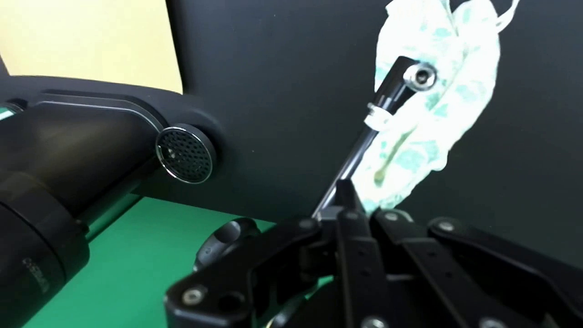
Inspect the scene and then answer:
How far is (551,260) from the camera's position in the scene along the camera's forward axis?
0.103 m

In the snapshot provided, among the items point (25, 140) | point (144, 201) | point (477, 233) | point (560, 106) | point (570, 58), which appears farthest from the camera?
point (144, 201)

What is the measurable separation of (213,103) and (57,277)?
262 mm

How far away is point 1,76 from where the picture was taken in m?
0.535

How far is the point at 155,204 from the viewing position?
60.8 centimetres

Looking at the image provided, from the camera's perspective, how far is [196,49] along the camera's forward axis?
419 mm

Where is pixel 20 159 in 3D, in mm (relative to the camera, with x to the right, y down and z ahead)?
(-310, -7, 380)

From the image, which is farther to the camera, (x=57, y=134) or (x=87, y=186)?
(x=57, y=134)

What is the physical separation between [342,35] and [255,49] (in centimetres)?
10.4

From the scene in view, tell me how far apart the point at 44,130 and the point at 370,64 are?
0.425 meters

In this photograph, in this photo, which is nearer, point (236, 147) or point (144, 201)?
point (236, 147)

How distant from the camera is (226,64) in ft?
1.372

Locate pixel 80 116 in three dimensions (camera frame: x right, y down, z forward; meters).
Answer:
(-0.304, -0.070, 0.477)

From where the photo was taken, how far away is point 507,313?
0.073 m

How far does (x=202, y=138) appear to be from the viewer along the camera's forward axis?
0.453 meters

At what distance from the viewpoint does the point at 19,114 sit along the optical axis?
1.621ft

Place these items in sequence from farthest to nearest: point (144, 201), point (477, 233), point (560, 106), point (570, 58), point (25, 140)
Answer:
point (144, 201) → point (25, 140) → point (560, 106) → point (570, 58) → point (477, 233)

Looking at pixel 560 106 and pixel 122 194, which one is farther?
pixel 122 194

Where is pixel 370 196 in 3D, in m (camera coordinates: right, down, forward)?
(0.035, 0.014, 0.154)

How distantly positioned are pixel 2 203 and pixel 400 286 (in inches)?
14.60

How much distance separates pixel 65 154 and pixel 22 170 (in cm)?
4.6

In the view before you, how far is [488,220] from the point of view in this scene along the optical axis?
42.9 centimetres

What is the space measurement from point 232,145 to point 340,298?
41.4 cm
